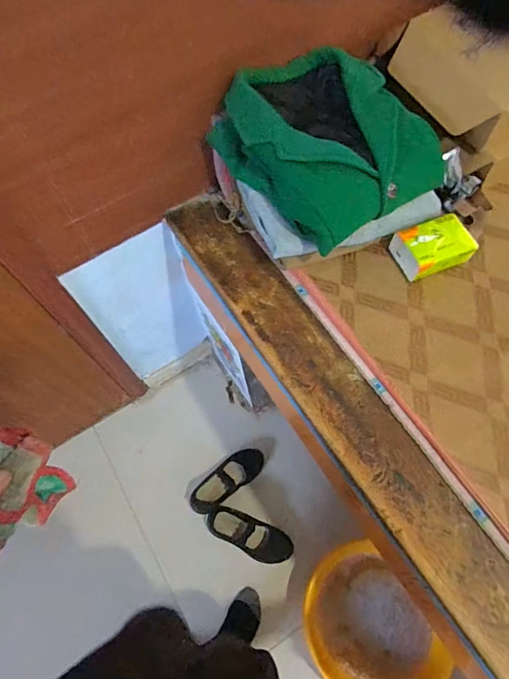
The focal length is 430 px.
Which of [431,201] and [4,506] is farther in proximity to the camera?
[431,201]

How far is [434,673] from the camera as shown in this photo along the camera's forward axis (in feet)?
3.12

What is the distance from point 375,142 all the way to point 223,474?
93.5 cm

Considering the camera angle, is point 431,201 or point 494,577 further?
point 431,201

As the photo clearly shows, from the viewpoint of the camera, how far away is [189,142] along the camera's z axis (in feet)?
2.71

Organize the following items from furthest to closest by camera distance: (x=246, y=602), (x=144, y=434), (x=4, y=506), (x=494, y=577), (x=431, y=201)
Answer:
(x=144, y=434) → (x=246, y=602) → (x=431, y=201) → (x=494, y=577) → (x=4, y=506)

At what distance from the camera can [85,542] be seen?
1177mm

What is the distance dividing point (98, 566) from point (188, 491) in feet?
0.98

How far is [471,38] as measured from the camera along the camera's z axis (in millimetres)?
783

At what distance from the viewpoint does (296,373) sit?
2.298 feet

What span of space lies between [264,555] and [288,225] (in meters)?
0.87

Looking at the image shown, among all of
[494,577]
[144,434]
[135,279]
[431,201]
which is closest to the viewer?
[494,577]

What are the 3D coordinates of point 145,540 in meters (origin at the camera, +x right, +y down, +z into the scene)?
(-0.306, 0.561, 1.201)

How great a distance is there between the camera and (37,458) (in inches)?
14.94

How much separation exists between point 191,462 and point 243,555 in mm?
308

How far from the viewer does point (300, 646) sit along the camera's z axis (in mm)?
1069

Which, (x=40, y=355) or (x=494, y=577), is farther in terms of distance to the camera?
(x=40, y=355)

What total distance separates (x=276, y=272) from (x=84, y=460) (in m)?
0.88

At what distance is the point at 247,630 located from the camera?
1078 mm

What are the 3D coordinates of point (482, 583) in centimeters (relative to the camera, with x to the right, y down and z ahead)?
(29.5, 31.5, 55.5)

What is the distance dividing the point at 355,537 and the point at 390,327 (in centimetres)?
67.1

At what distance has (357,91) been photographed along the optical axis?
74.5 centimetres

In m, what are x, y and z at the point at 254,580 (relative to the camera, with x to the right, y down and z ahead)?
(0.001, 0.628, 1.119)
